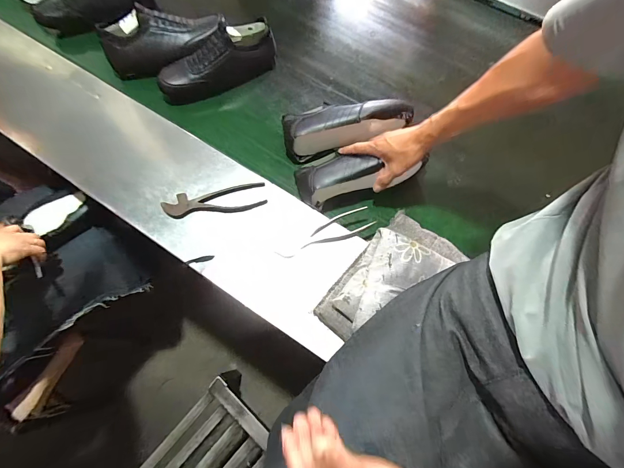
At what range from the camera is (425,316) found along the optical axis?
1.353ft

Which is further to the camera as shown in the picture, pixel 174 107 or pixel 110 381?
pixel 110 381

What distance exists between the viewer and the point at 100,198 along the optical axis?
0.641 meters

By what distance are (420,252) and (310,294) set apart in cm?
20.3

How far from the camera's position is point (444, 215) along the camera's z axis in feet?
2.137

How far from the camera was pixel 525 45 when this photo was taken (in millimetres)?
392

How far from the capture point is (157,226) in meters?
0.620

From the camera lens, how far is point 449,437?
0.378m

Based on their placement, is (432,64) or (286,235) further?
(432,64)

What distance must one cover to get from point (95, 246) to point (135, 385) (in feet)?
2.222

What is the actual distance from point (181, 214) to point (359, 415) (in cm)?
46.2

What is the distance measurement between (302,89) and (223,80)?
18.5 cm

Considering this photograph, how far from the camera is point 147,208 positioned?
0.632m

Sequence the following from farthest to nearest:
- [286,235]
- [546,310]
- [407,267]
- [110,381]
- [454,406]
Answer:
1. [110,381]
2. [286,235]
3. [407,267]
4. [454,406]
5. [546,310]

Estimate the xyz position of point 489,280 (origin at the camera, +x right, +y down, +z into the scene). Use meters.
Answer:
(0.208, 0.055, 0.379)

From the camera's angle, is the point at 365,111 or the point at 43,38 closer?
the point at 365,111

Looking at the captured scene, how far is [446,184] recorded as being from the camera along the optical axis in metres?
0.686

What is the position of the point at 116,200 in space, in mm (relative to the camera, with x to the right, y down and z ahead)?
(-386, -67, 637)

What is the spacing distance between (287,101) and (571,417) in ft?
2.415

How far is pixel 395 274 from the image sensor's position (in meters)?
0.528

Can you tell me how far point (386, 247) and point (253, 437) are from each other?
0.713 meters

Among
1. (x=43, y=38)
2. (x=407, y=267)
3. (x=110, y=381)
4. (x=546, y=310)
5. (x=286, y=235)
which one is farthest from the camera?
(x=110, y=381)

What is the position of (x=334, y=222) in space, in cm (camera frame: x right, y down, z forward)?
(4.3, -2.2, 61.8)
